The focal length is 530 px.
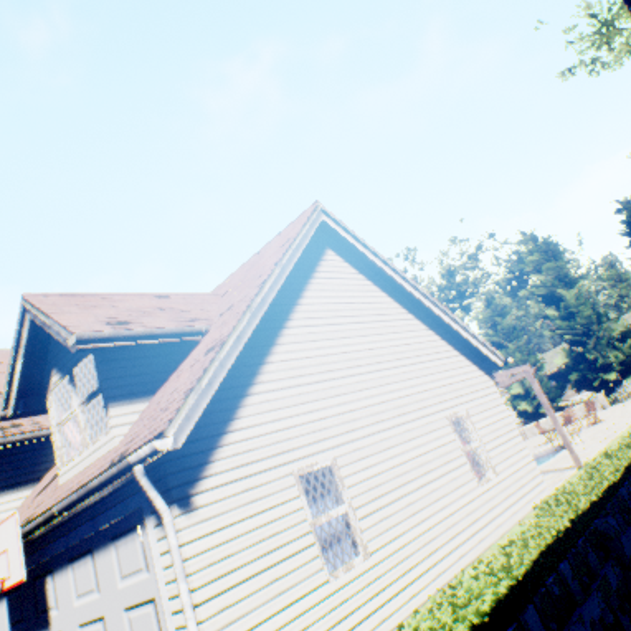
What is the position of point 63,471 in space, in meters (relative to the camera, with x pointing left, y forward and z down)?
(4.38, 9.76, 2.61)

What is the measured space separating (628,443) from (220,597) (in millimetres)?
14408

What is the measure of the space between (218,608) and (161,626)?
3.39ft

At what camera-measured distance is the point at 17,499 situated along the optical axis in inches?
470

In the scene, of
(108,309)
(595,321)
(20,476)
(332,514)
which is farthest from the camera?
(595,321)

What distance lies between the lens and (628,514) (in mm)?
4525

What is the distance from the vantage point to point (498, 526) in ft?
38.9

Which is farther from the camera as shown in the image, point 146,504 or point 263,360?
point 263,360

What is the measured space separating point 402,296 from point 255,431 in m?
6.48

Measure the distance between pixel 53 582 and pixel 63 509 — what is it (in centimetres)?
205

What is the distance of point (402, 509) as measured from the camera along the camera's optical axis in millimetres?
10060

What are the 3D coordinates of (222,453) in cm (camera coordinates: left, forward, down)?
(134, 799, 190)

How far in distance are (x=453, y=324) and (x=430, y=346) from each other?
3.40ft

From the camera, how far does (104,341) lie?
8425 millimetres

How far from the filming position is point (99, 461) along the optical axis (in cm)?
861

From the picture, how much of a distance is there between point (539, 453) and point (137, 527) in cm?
2299

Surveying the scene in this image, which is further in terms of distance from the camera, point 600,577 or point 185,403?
point 185,403

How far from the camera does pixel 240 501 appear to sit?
7863 mm

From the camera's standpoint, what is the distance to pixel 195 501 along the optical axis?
7403 millimetres

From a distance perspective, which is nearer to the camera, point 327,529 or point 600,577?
point 600,577

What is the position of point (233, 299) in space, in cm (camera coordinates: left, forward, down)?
(164, 1066, -39)

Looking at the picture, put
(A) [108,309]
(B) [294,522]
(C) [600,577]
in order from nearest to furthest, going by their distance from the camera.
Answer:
1. (C) [600,577]
2. (B) [294,522]
3. (A) [108,309]

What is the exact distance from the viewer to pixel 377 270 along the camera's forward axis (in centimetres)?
1320
